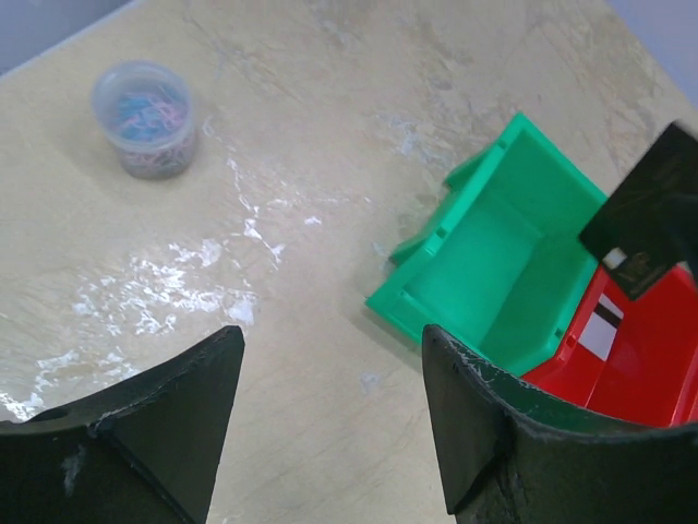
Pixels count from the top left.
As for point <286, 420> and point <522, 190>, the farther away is point <522, 190>.
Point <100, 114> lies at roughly 259 mm from the camera.
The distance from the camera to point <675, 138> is 208 mm.
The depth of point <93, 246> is 288 mm.
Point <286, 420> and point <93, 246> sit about 181 mm from each other.
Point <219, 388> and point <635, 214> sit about 233 mm from each other.
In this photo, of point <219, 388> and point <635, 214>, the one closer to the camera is point <219, 388>.
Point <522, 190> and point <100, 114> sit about 325 mm from each other.
